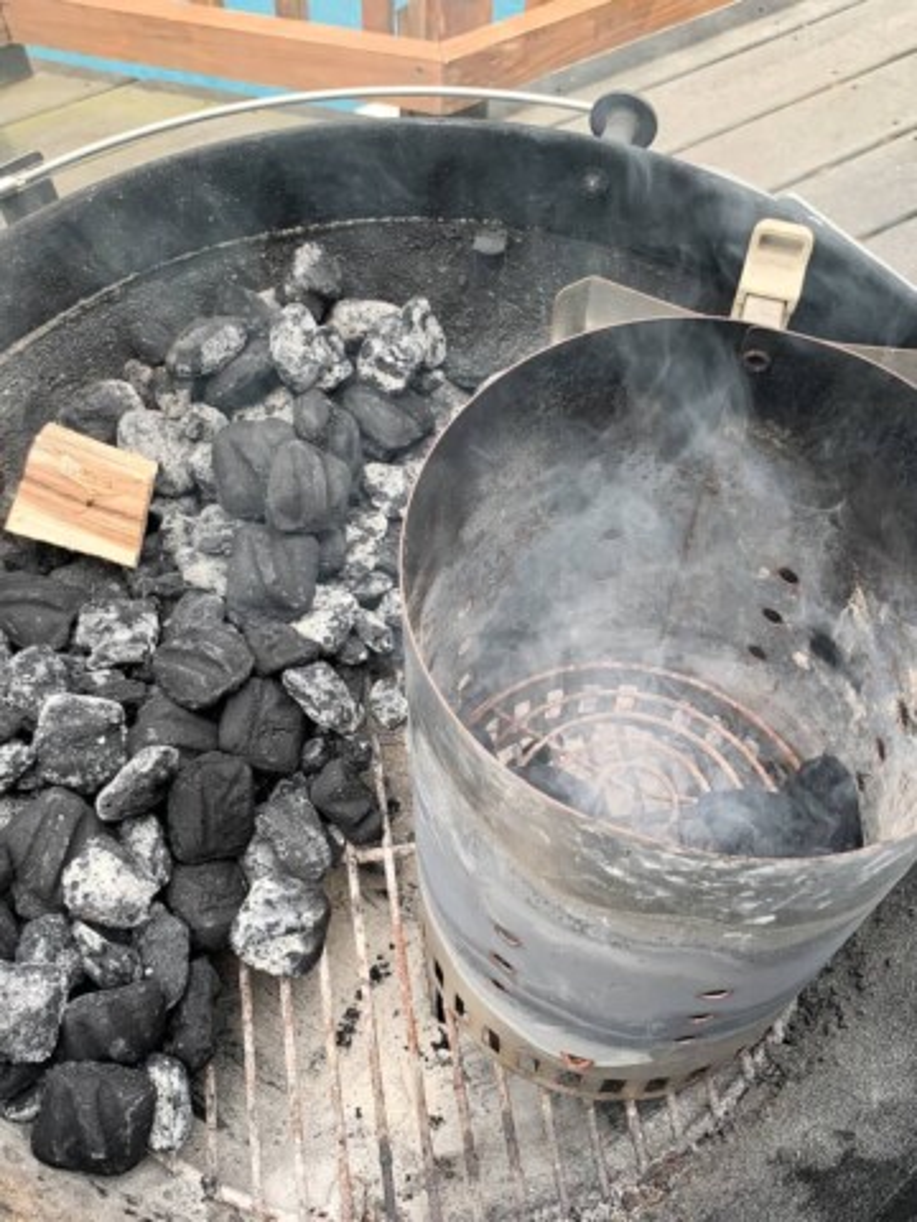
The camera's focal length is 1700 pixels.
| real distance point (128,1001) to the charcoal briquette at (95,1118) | 5.1 cm. |
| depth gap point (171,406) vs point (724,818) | 18.1 cm. |
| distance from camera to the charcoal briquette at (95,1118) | 69.9 cm. |
